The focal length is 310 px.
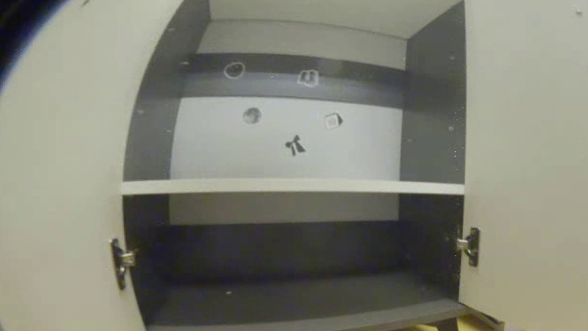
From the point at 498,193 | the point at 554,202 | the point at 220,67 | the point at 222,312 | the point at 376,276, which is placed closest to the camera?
the point at 554,202

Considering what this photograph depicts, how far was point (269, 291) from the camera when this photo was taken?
50.1 centimetres

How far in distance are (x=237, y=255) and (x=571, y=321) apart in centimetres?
56.7

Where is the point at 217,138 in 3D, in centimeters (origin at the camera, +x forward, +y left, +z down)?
(65.0, 16.6, -7.0)

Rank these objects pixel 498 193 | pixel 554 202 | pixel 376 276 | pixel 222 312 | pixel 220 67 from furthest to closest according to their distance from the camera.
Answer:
pixel 220 67 > pixel 376 276 > pixel 222 312 > pixel 498 193 > pixel 554 202

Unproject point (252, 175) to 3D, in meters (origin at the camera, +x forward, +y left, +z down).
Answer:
(0.657, 0.089, 0.021)

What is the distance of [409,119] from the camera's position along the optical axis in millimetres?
648

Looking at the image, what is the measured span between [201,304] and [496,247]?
0.454 m

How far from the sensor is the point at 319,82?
26.94 inches

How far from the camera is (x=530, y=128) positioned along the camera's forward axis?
0.277 meters

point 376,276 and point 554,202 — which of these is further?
point 376,276

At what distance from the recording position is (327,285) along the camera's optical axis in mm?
515

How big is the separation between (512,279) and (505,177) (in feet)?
0.489

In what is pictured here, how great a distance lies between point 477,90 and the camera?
15.33 inches

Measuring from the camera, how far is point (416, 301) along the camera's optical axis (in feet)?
1.282

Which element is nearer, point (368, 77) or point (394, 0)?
point (394, 0)

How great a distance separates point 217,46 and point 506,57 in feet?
1.904

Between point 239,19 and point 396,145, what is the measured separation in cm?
53.1

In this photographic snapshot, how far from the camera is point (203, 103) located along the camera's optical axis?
2.121 feet

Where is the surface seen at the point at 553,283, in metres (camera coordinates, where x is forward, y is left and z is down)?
(0.208, -0.260, 0.133)

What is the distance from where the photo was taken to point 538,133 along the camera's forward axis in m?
0.265

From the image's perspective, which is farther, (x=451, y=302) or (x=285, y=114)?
(x=285, y=114)

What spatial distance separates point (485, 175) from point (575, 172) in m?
0.147
